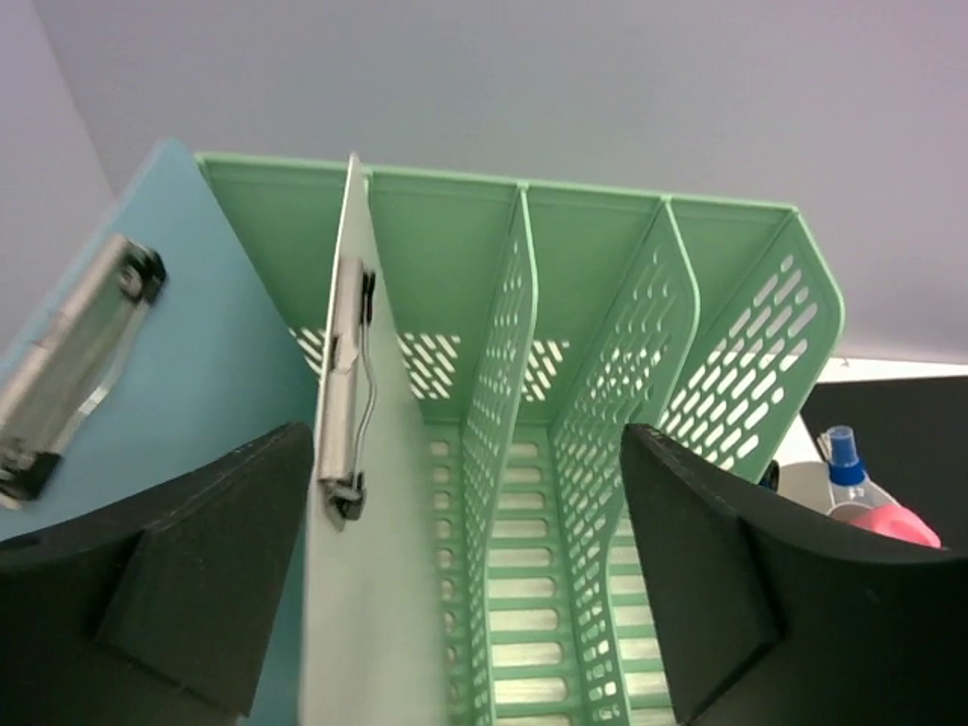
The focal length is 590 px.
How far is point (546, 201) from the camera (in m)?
0.314
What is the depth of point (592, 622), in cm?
40.4
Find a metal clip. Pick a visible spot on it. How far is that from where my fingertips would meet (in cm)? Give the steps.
Where the fingertips would meet: pixel (464, 435), depth ≈ 14.9 cm
Metal clip: pixel (71, 366), depth ≈ 18.9 cm
Ahead = object depth − fingertip depth = 18.9 − 14.9 = 4.0 cm
Right of the fingertips ≈ -12.9 cm
Down from the fingertips ≈ -1.8 cm
Total distance = √(ahead² + right² + down²) = √(4.0² + (-12.9)² + (-1.8)²) = 13.6 cm
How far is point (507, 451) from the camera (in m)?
0.318
